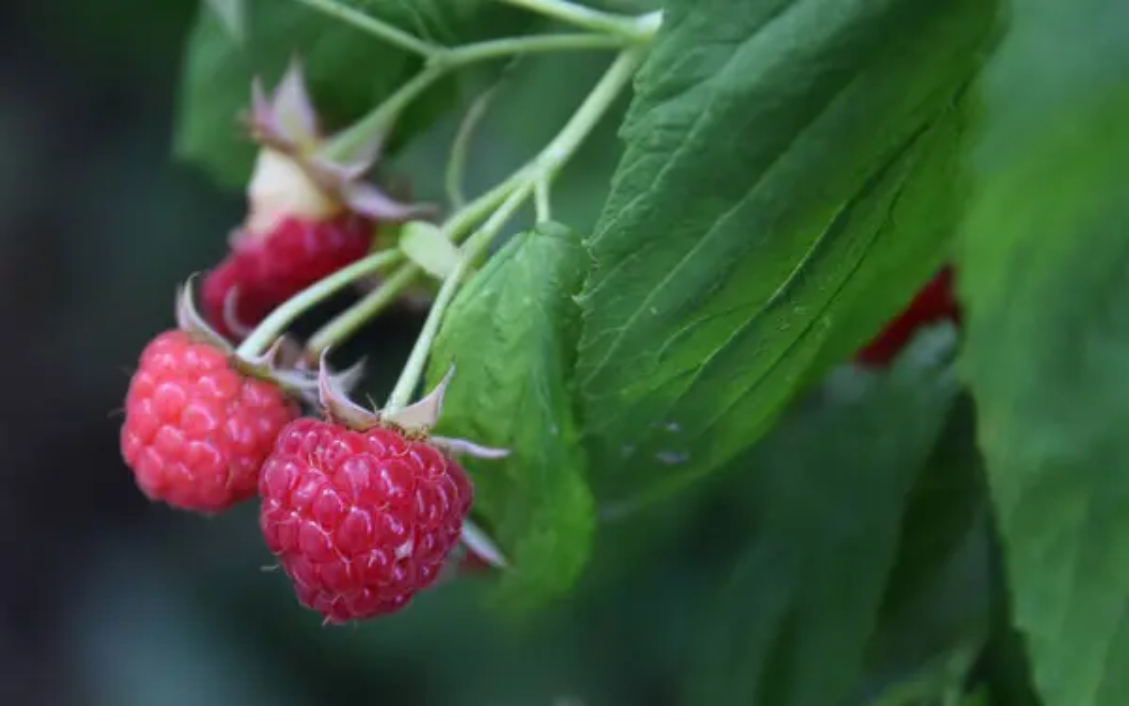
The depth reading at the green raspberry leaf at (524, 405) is 19.6 centimetres.
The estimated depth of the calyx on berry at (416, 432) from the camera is 19.2 centimetres.
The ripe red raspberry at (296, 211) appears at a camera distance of 21.7 centimetres.
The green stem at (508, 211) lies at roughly 19.9 centimetres from the camera.
